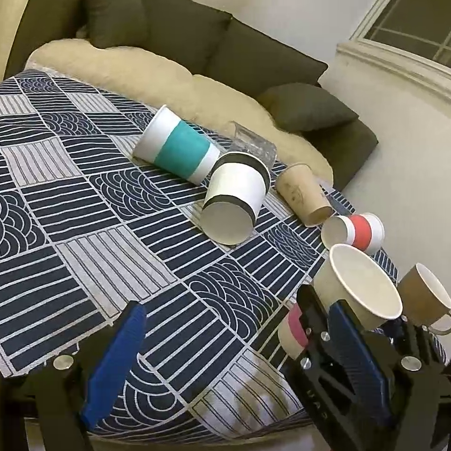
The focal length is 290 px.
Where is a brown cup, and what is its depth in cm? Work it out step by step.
Position in the image: (298, 185)
Endpoints: (285, 169), (326, 219)
Span in the image = √((326 - 285)² + (219 - 169)²) = 65 px
Real span ≈ 10.2 cm
Distance = focal length × real span / span in the image = 290 × 10.2 / 65 = 45.5 cm
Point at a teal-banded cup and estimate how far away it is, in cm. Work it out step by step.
Position in the image: (168, 143)
Endpoints: (165, 169), (192, 128)
Span in the image = √((192 - 165)² + (169 - 128)²) = 49 px
Real span ≈ 5.8 cm
Distance = focal length × real span / span in the image = 290 × 5.8 / 49 = 34.3 cm
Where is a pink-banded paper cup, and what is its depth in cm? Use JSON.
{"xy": [364, 232], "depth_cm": 41.9}
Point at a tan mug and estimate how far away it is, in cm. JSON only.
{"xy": [426, 302], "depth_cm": 36.5}
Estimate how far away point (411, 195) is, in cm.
85.2
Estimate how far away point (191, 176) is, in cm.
34.2
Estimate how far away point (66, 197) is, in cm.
23.0
